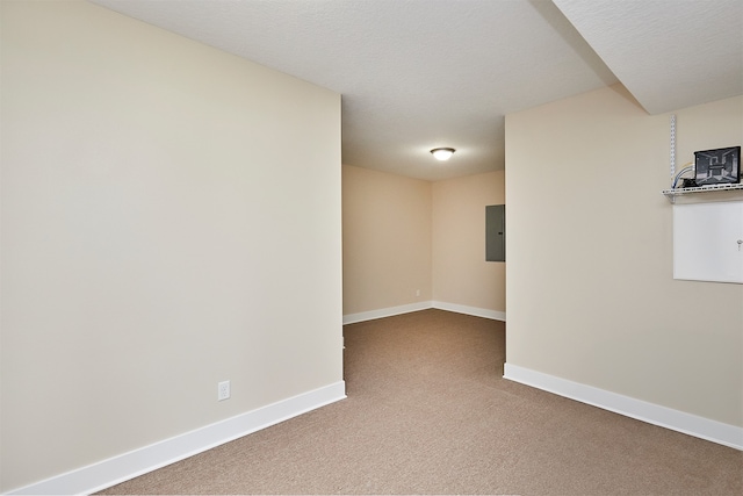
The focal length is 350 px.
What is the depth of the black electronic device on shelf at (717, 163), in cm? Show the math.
Opposite edges: (694, 165), (740, 165)
Actual size: about 29.4 cm
Size in pixels = 740 - 694 = 46 px
Distance = focal length * actual size / size in pixels = 350 * 29.4 / 46 = 223.7 cm
